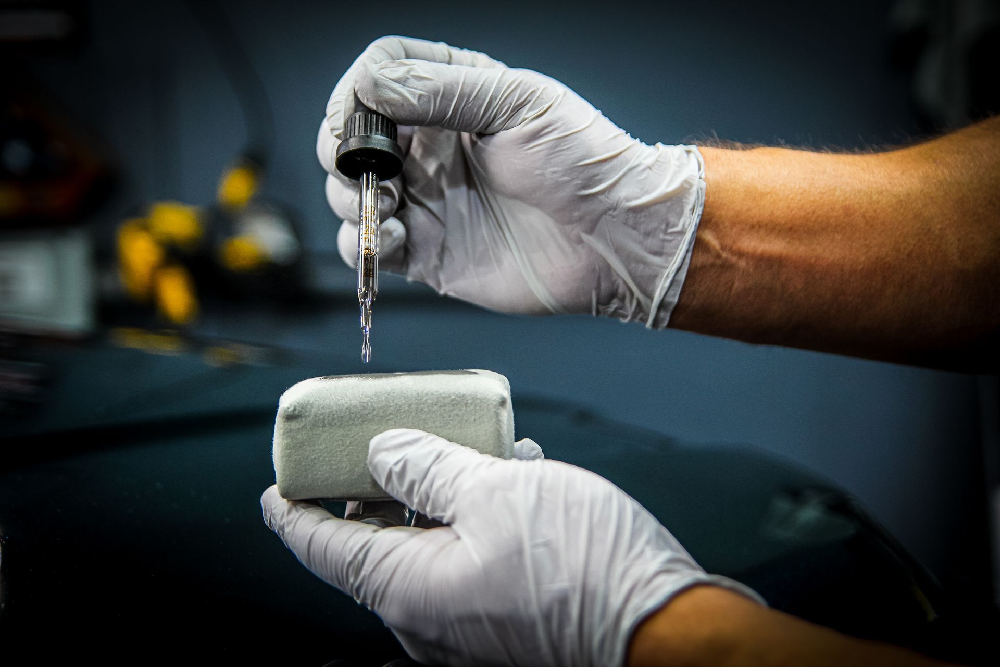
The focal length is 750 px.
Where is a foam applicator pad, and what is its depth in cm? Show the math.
Location: (373, 410)
Edge pixels: (273, 450), (509, 396)
Size in pixels = sqrt((509 - 273)^2 + (450 - 396)^2) = 242 px
Actual size: about 7.9 cm
Depth = focal length * actual size / size in pixels = 750 * 7.9 / 242 = 24.5 cm
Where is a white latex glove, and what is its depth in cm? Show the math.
Location: (515, 187)
Edge pixels: (329, 103), (686, 265)
Size in pixels = sqrt((686 - 329)^2 + (265 - 103)^2) = 392 px
Actual size: about 17.6 cm
Depth = focal length * actual size / size in pixels = 750 * 17.6 / 392 = 33.7 cm
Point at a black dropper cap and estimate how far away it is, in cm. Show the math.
Location: (369, 147)
Edge pixels: (361, 108), (378, 179)
Size in pixels = sqrt((378 - 361)^2 + (179 - 108)^2) = 73 px
Actual size: about 2.6 cm
Depth = focal length * actual size / size in pixels = 750 * 2.6 / 73 = 26.7 cm
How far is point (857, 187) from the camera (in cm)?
35.2
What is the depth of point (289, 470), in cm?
24.2
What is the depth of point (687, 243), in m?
0.34
